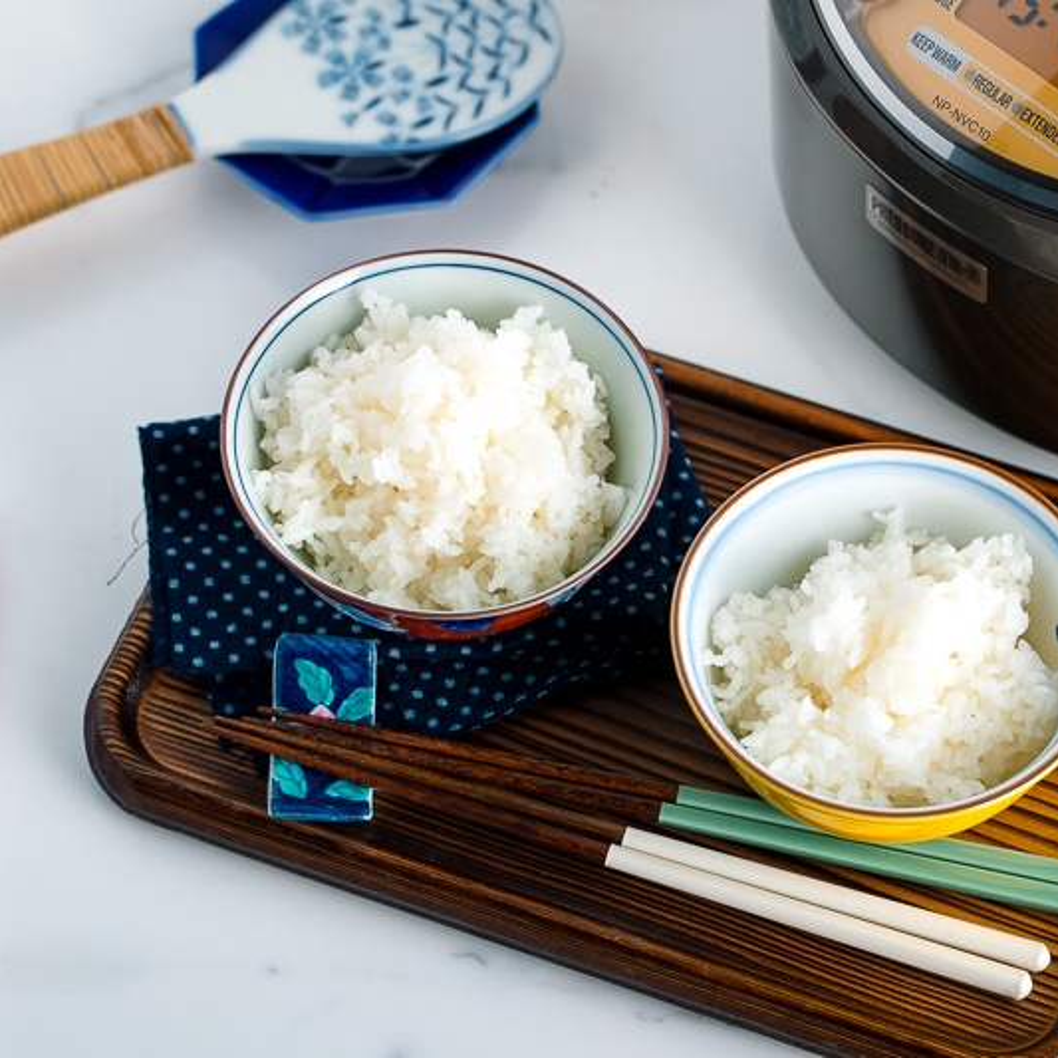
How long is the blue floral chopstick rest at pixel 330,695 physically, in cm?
It's 5.0 cm long.

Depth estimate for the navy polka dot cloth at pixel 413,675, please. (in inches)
The navy polka dot cloth at pixel 413,675 sits about 27.7 in away.

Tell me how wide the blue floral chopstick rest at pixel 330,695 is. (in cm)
Probably around 2.7 cm.

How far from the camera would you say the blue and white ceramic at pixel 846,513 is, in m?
Roughly 0.700 m from the viewpoint.

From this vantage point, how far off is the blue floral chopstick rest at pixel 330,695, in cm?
Depth: 69.9 cm.

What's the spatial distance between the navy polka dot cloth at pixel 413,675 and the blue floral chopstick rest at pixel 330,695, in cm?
Roughly 2.3 cm in a straight line.

